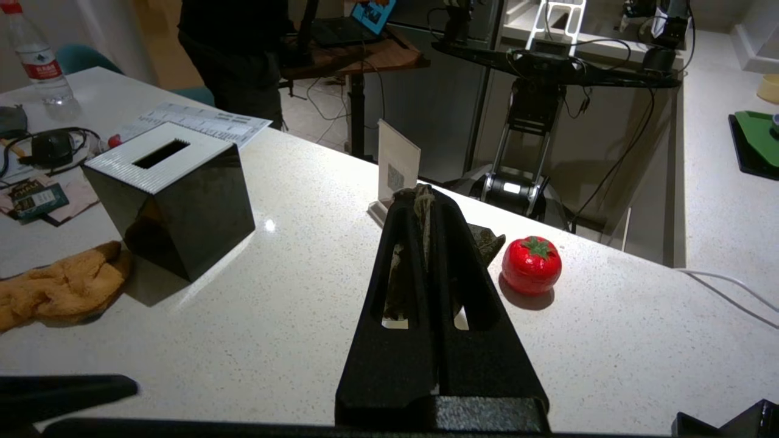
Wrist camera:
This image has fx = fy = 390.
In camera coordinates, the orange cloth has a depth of 49 centimeters.
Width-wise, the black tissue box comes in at 19 centimeters.
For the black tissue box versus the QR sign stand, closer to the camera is the black tissue box.
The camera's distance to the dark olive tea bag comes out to 12 centimeters.
